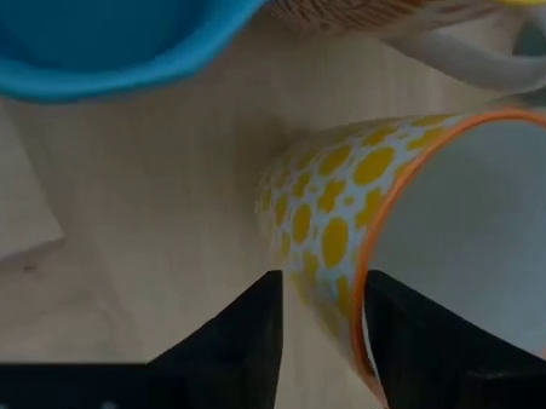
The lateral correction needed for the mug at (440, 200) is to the right.
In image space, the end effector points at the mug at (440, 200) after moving up.
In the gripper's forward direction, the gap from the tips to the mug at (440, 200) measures 3.6 centimetres.
